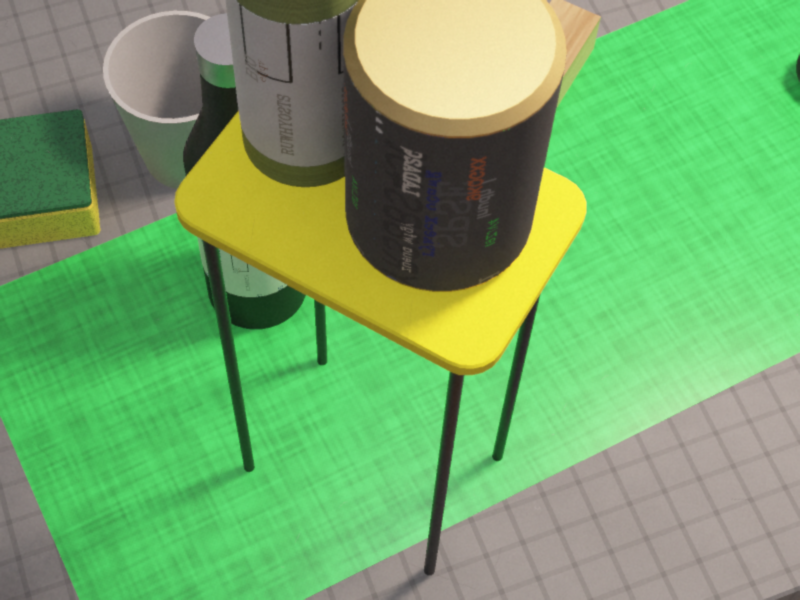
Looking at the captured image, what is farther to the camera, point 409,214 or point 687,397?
point 687,397

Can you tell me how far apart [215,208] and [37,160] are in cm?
32.5

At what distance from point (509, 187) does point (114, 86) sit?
407mm

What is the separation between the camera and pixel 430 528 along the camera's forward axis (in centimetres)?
71.3

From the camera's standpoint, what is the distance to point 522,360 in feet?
2.282

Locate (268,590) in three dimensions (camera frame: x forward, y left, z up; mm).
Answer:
(768, 71, -156)

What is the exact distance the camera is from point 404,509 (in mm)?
792

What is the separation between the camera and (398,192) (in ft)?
1.612

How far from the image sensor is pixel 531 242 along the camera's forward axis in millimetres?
560

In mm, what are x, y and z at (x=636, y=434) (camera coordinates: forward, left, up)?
(818, -136, -77)

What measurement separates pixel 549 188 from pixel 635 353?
11.49 inches

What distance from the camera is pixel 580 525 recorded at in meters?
0.791

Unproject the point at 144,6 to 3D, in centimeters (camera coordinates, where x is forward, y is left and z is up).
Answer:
(96.0, 17.2, 19.7)

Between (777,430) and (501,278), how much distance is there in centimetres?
33.4

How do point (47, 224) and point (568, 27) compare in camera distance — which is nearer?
point (47, 224)

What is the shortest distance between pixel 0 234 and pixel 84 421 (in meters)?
0.129

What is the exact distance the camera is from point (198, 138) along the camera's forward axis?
711mm

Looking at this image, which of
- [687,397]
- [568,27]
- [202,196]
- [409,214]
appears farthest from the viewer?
[568,27]

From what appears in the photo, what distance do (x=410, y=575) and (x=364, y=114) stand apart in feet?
1.219

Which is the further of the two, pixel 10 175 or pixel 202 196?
pixel 10 175

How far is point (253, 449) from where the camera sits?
80.7 centimetres

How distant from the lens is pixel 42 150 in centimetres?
85.5

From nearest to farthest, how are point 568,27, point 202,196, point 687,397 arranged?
point 202,196 → point 687,397 → point 568,27
